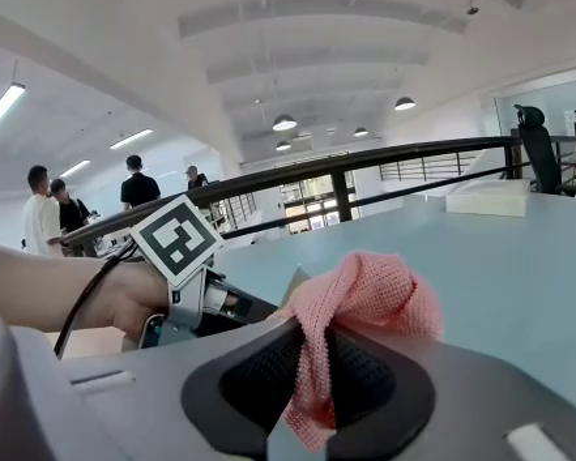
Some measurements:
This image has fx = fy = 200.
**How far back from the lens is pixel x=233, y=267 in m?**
roughly 0.618 m

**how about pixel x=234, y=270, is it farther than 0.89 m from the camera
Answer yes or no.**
no

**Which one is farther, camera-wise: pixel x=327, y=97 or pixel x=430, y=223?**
pixel x=327, y=97

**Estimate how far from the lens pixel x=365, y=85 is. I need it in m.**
roughly 4.692 m

